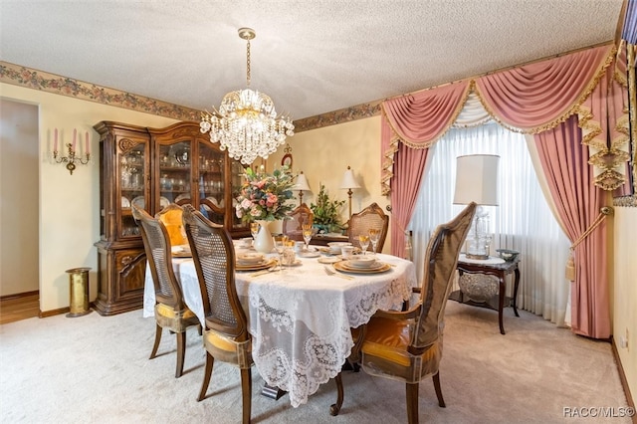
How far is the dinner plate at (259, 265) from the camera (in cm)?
177.9
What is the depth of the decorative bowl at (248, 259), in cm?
186.4
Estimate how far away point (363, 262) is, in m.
1.769
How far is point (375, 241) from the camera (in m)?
2.098
